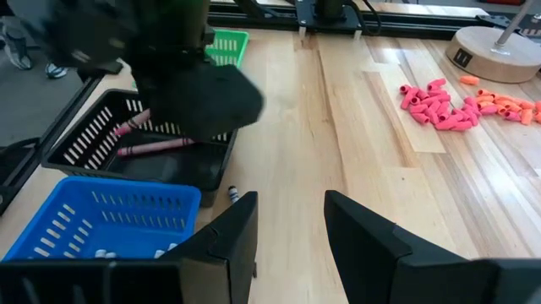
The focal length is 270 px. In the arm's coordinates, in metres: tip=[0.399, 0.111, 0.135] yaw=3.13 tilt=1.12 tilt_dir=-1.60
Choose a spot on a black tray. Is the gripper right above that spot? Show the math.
Black tray: pixel (192, 165)
Spot straight below the gripper: (273, 303)
Error right in the image ≈ -0.089 m
Error up in the image ≈ 0.135 m
Image right, in the arm's axes = (cos(yaw), sin(yaw)) = (cos(3.13), sin(3.13)) = (-1.000, 0.012)
Image up, in the arm's axes = (-sin(yaw), cos(yaw)) = (-0.012, -1.000)
Move = error right * image right + error up * image up = -0.089 * (-1.000, 0.012) + 0.135 * (-0.012, -1.000) = (0.087, -0.136) m
Goal = tip + move = (0.399, 0.111) + (0.087, -0.136) = (0.486, -0.025) m
Distance to move = sqrt(0.087^2 + (-0.136)^2) = 0.161 m
Lined up (within 0.02 m)? 0.161 >= 0.02, so no
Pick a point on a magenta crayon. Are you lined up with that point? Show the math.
Magenta crayon: pixel (136, 118)
Spot straight below the gripper: (273, 303)
Error right in the image ≈ -0.152 m
Error up in the image ≈ 0.170 m
Image right, in the arm's axes = (cos(yaw), sin(yaw)) = (cos(3.13), sin(3.13)) = (-1.000, 0.012)
Image up, in the arm's axes = (-sin(yaw), cos(yaw)) = (-0.012, -1.000)
Move = error right * image right + error up * image up = -0.152 * (-1.000, 0.012) + 0.170 * (-0.012, -1.000) = (0.150, -0.172) m
Goal = tip + move = (0.399, 0.111) + (0.150, -0.172) = (0.549, -0.061) m
Distance to move = sqrt(0.150^2 + (-0.172)^2) = 0.228 m
Lined up (within 0.02 m)? 0.228 >= 0.02, so no
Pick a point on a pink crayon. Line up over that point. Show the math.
Pink crayon: pixel (141, 149)
Spot straight below the gripper: (273, 303)
Error right in the image ≈ -0.148 m
Error up in the image ≈ 0.150 m
Image right, in the arm's axes = (cos(yaw), sin(yaw)) = (cos(3.13), sin(3.13)) = (-1.000, 0.012)
Image up, in the arm's axes = (-sin(yaw), cos(yaw)) = (-0.012, -1.000)
Move = error right * image right + error up * image up = -0.148 * (-1.000, 0.012) + 0.150 * (-0.012, -1.000) = (0.146, -0.152) m
Goal = tip + move = (0.399, 0.111) + (0.146, -0.152) = (0.545, -0.041) m
Distance to move = sqrt(0.146^2 + (-0.152)^2) = 0.211 m
Lined up before the move (within 0.02 m)? 0.211 >= 0.02, so no
